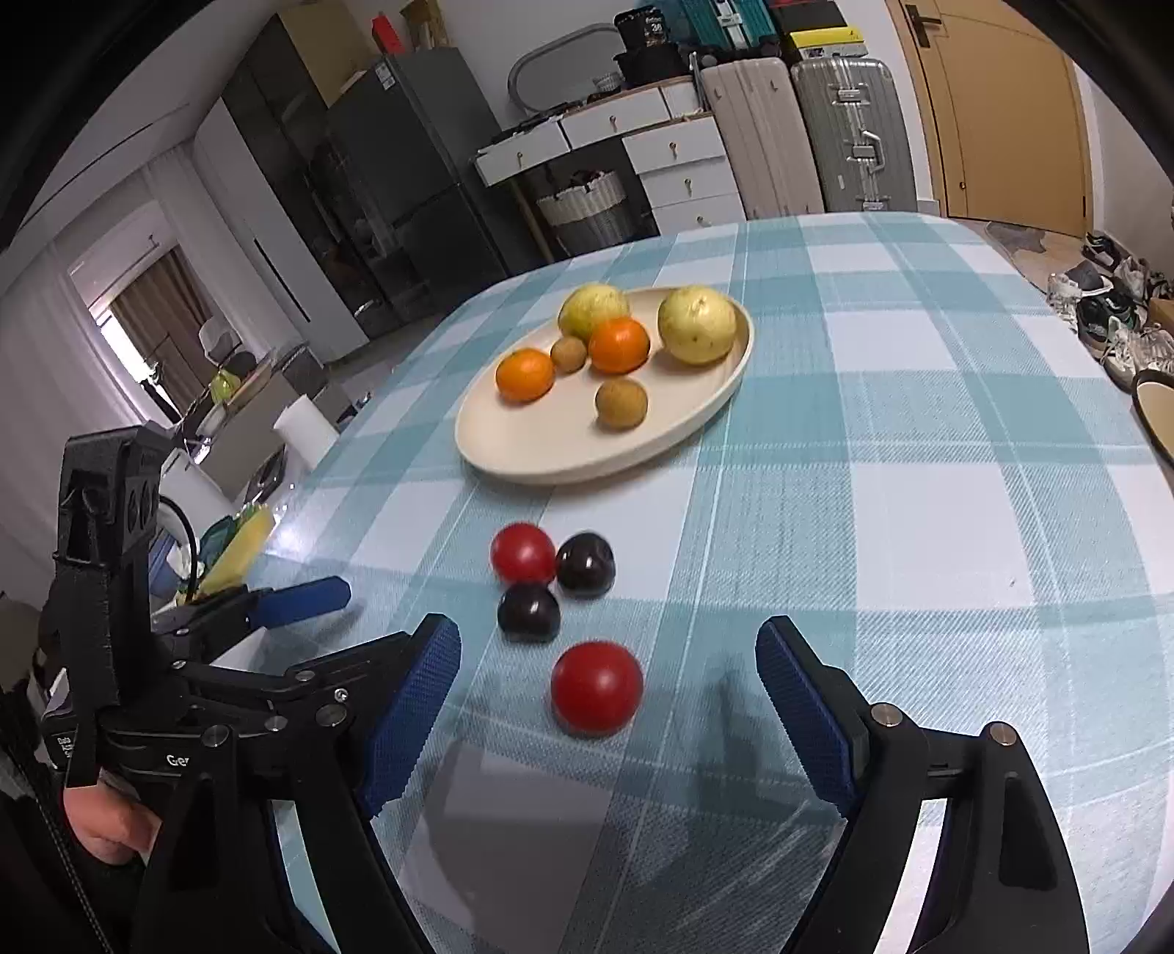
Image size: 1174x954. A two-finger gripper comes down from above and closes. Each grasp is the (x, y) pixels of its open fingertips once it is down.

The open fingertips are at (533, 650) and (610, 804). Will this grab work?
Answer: No

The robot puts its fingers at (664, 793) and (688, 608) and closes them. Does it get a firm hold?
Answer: No

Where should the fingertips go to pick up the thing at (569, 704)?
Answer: [[559, 753], [656, 638]]

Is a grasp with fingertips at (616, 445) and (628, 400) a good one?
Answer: Yes

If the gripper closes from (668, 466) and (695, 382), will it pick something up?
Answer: No

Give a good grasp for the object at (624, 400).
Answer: [[588, 425], [673, 416]]

